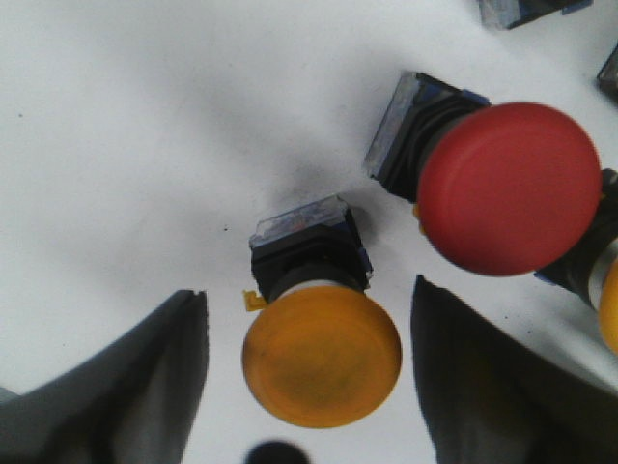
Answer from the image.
Comparing pixel (411, 387) and pixel (528, 369), the smaller distance from the camera belongs to pixel (528, 369).
Pixel (384, 282) appears at a camera distance of 18.9 centimeters.
From the viewpoint, pixel (284, 260) is farther than pixel (507, 352) by approximately 6.0 centimeters.
Of pixel (553, 129) and pixel (182, 244), the one in front from the camera's view is pixel (553, 129).
The distance of pixel (411, 387) from pixel (384, 282) is about 5.2 centimeters.
